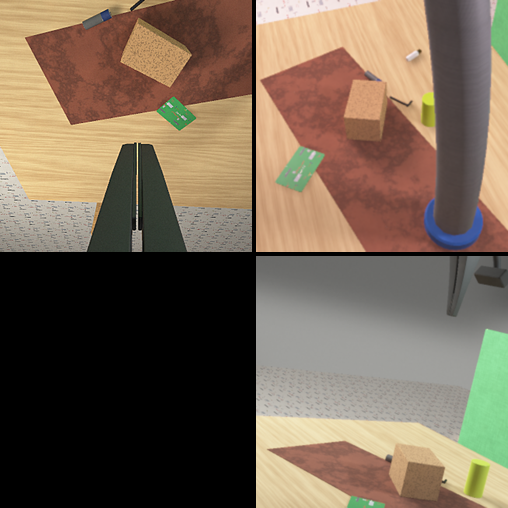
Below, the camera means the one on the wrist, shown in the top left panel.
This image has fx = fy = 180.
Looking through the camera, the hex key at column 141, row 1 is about 31 centimetres away.
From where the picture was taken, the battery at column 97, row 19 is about 32 centimetres away.
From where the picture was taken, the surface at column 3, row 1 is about 33 centimetres away.
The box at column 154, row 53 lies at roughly 30 centimetres from the camera.
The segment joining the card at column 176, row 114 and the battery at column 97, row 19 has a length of 25 centimetres.
